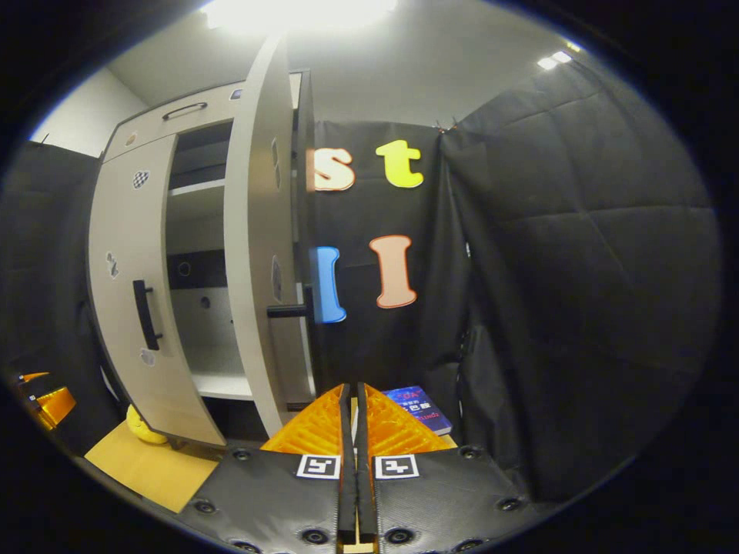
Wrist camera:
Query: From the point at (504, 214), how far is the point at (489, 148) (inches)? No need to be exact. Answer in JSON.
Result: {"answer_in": 11}
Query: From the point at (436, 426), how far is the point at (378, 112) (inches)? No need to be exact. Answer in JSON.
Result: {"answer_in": 56}
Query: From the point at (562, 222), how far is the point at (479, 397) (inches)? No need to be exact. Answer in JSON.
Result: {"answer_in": 32}
